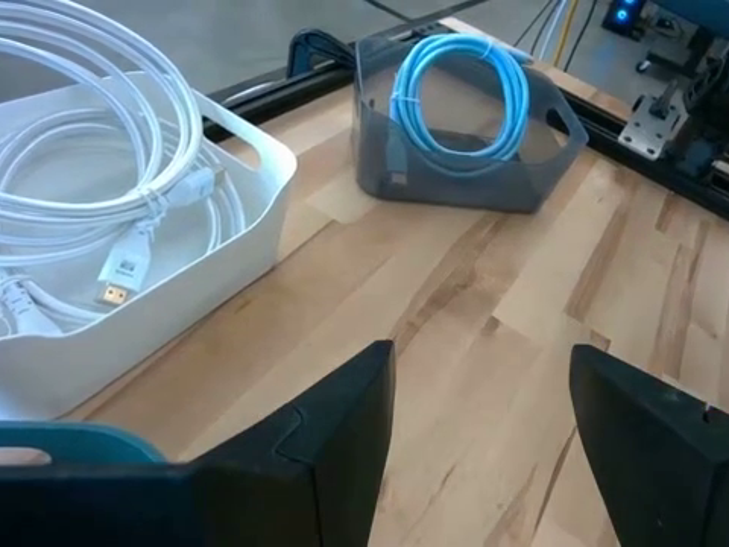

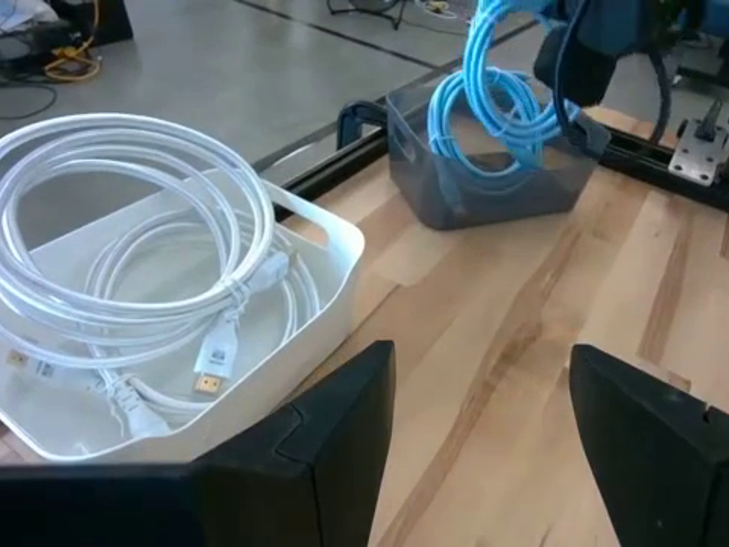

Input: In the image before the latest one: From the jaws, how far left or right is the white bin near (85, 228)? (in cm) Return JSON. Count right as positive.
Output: {"right_cm": -20.1}
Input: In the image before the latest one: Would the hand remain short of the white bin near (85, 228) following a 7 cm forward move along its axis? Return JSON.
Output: {"result": true}
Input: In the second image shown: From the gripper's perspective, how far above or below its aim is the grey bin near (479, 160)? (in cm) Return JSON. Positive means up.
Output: {"up_cm": 0.5}
